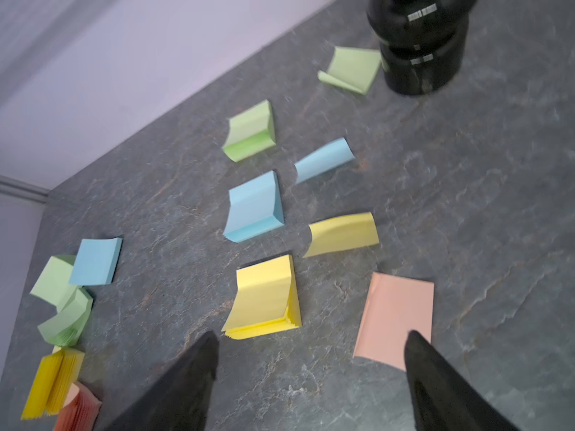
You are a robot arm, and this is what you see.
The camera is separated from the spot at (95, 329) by 444 mm.
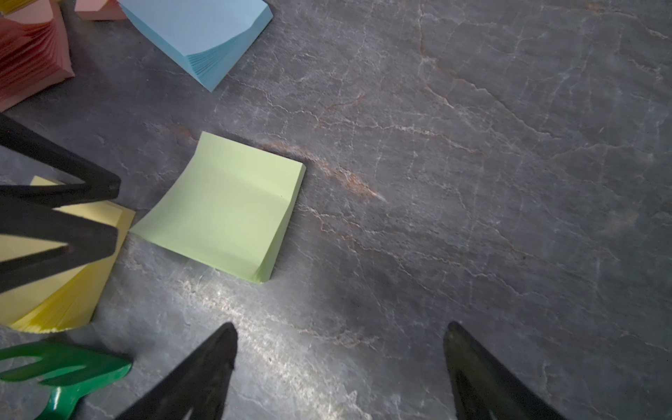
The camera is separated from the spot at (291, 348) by 146 mm.
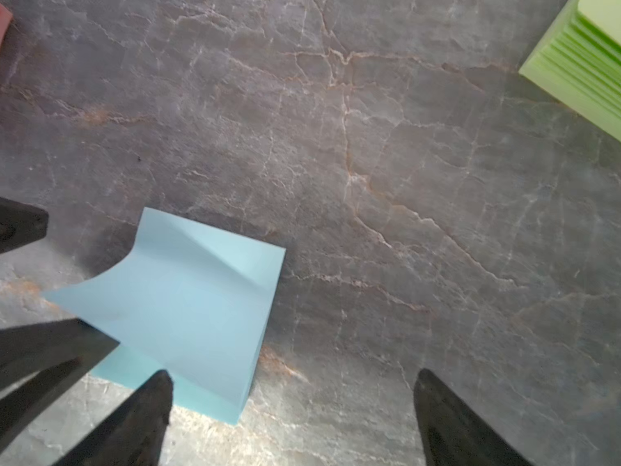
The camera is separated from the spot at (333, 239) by 150 mm.
